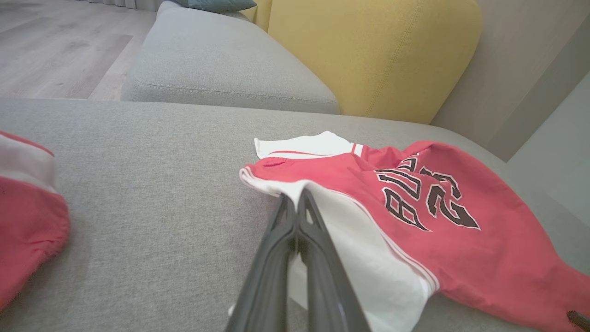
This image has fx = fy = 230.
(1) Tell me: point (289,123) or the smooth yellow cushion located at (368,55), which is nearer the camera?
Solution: It looks like point (289,123) is nearer.
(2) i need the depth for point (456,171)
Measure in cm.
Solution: I'd say 30.3 centimetres.
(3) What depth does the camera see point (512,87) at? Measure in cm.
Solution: 57.9 centimetres.
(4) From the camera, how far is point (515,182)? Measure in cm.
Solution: I'd estimate 42.5 centimetres.
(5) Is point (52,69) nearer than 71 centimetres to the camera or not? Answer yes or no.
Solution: no
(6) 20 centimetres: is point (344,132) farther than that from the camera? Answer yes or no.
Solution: yes
